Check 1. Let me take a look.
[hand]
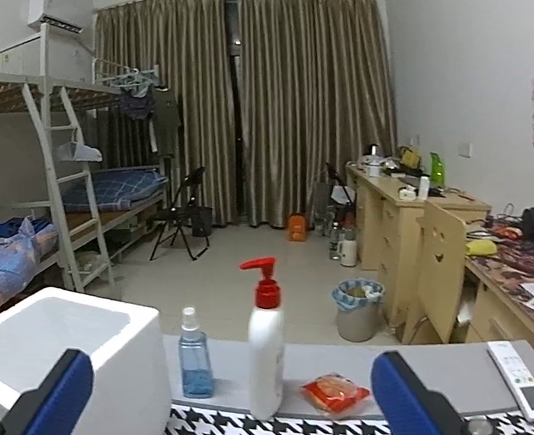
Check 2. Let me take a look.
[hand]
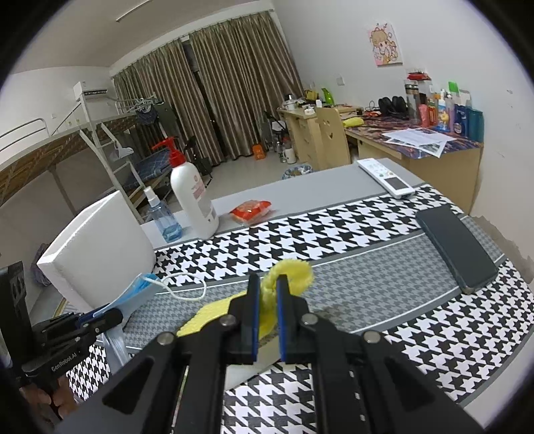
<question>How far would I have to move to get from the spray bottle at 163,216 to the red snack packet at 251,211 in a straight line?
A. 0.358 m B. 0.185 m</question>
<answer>B</answer>
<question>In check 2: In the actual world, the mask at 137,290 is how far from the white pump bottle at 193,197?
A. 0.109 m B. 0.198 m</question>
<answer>B</answer>
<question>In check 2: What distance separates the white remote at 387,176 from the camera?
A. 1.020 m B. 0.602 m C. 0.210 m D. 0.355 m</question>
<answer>D</answer>
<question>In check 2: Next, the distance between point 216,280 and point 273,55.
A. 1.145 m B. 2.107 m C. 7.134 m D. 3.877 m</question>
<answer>D</answer>
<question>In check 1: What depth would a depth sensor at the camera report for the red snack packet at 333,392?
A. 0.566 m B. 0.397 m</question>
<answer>B</answer>
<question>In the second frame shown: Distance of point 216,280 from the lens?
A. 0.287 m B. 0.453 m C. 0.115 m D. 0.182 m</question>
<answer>A</answer>
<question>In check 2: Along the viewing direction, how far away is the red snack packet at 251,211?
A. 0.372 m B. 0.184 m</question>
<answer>A</answer>
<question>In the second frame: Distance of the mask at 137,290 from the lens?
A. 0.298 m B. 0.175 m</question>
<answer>B</answer>
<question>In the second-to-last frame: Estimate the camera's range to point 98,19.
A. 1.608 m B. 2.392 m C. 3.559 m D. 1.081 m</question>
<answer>C</answer>
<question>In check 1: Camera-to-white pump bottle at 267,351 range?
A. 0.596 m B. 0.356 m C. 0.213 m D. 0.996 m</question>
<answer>B</answer>
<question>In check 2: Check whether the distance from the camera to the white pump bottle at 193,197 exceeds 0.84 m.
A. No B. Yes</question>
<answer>A</answer>
